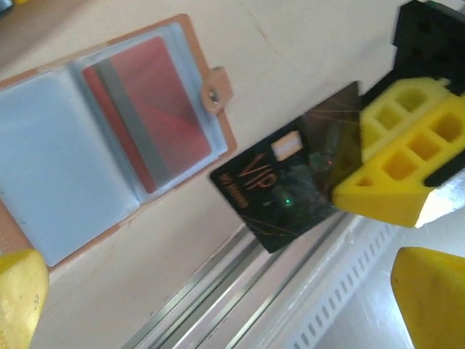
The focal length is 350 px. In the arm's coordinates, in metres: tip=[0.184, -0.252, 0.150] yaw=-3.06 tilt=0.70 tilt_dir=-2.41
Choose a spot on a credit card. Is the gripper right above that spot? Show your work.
Credit card: at (283, 186)
Spot straight below the gripper: (94, 190)
Gap right in the picture ≈ 0.038 m
Gap up in the picture ≈ 0.015 m
Picture right, in the arm's axes = (cos(yaw), sin(yaw)) = (cos(-3.06), sin(-3.06)) = (-0.997, -0.082)
Picture up, in the arm's axes = (-sin(yaw), cos(yaw)) = (0.082, -0.997)
Move = gap right × picture right + gap up × picture up = 0.038 × (-0.997, -0.082) + 0.015 × (0.082, -0.997) = (-0.037, -0.018) m
Goal = tip + move = (0.184, -0.252) + (-0.037, -0.018) = (0.147, -0.270) m
Distance to move = √((-0.037)² + (-0.018)²) = 0.041 m
Lined up (within 0.02 m)? 0.041 ≥ 0.02, so no
